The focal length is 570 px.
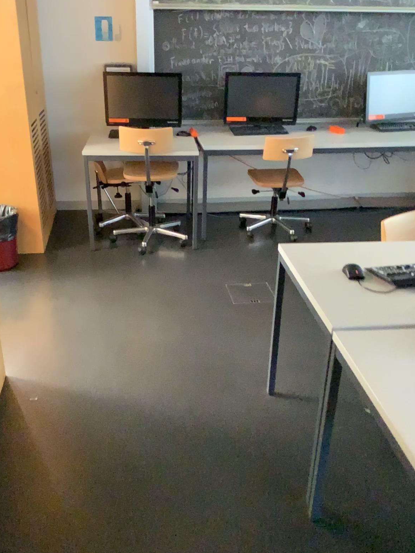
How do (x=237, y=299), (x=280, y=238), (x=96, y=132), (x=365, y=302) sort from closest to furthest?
(x=365, y=302), (x=237, y=299), (x=280, y=238), (x=96, y=132)

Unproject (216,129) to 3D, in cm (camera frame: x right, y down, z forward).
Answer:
(7, -116, 449)

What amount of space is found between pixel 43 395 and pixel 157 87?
267 centimetres

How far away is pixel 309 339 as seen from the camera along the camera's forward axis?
2727 millimetres

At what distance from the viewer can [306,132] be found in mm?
4493

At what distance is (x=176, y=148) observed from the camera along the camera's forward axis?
4.02 m

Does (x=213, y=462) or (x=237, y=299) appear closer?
(x=213, y=462)

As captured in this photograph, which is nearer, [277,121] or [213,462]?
[213,462]

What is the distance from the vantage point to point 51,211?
14.5 feet

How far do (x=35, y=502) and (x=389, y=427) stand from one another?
1302 mm

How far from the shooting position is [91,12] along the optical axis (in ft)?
14.7

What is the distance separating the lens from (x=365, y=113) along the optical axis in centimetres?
472

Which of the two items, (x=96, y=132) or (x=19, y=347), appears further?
(x=96, y=132)

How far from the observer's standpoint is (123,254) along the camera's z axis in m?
4.13

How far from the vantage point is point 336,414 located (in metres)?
2.47

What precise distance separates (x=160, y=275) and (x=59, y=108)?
1.86m

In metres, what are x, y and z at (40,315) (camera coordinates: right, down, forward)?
(-0.96, 0.23, 3.21)

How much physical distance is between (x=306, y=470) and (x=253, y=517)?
0.30 meters

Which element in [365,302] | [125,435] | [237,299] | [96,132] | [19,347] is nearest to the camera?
[365,302]

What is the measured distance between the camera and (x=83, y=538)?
5.98ft

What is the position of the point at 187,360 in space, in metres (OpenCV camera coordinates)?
(-0.10, 0.43, 2.83)

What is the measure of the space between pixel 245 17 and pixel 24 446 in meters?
3.73

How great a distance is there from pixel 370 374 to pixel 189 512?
0.89 metres
